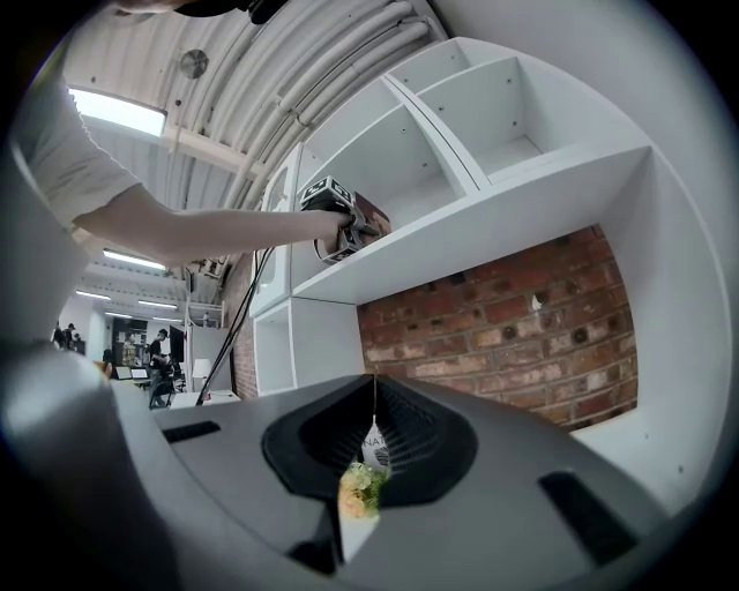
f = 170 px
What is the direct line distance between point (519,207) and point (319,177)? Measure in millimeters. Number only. 470
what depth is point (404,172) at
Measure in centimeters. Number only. 44.6
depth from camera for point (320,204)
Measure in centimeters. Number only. 30.8
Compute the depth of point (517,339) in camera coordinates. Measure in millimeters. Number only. 341
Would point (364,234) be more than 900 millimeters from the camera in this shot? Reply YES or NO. NO
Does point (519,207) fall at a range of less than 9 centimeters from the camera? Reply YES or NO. NO
